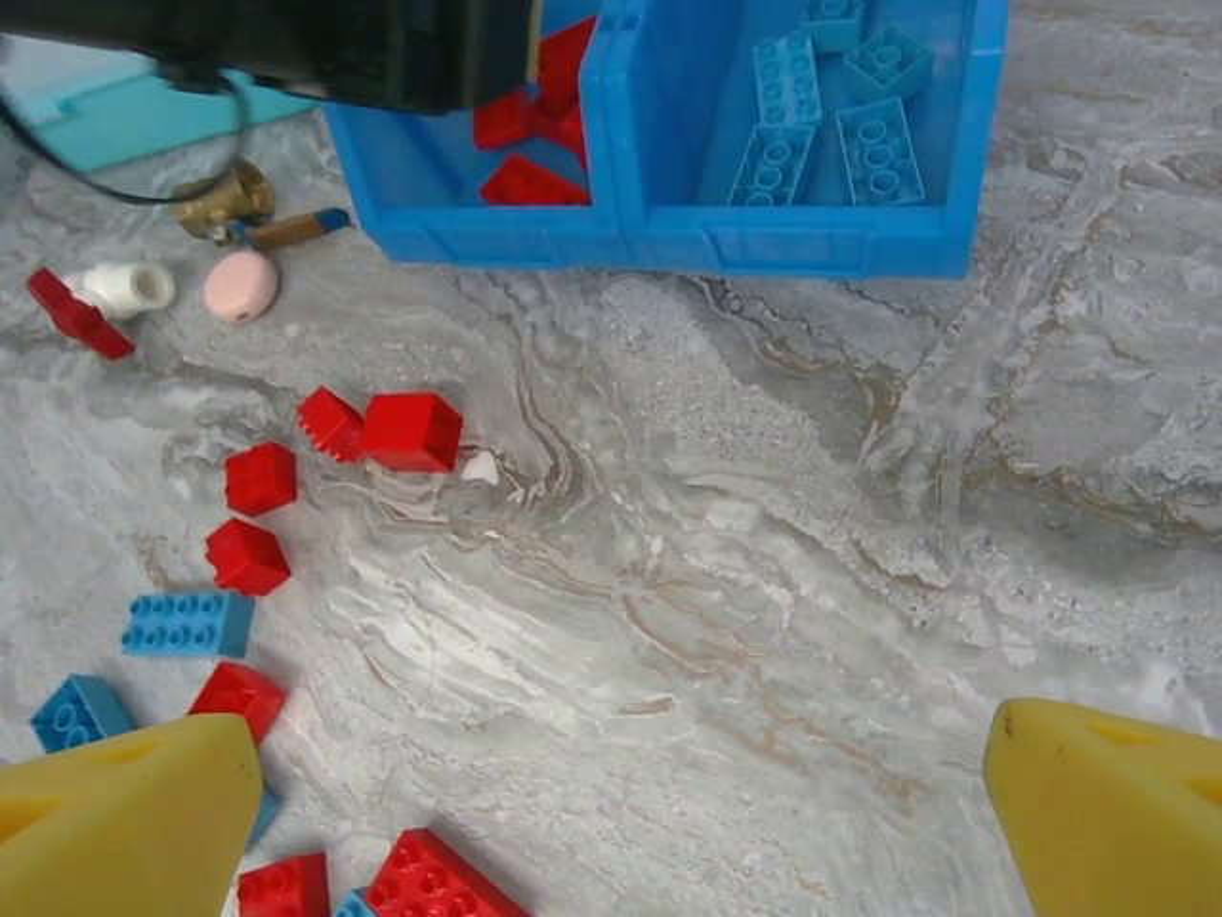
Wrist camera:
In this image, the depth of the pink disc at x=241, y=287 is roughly 47.2 centimetres.
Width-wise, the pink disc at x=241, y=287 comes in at 5.0 centimetres.
